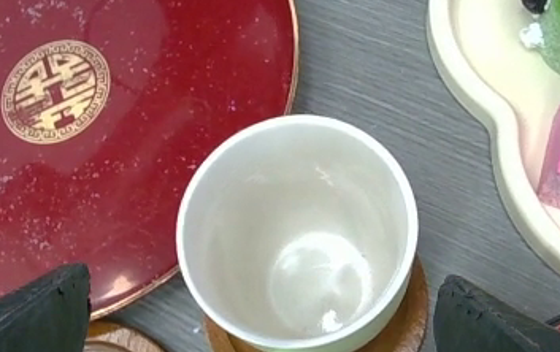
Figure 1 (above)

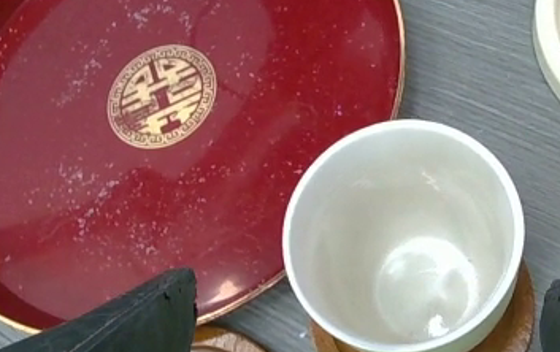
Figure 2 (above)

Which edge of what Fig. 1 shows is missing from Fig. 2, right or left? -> Right
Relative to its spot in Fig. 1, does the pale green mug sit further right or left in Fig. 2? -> Right
